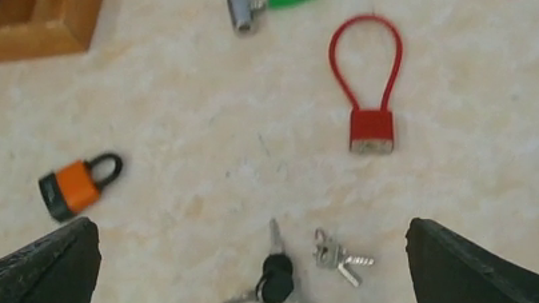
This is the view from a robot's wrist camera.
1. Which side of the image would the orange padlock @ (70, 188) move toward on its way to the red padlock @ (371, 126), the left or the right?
right
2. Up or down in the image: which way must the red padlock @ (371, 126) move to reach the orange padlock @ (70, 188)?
down
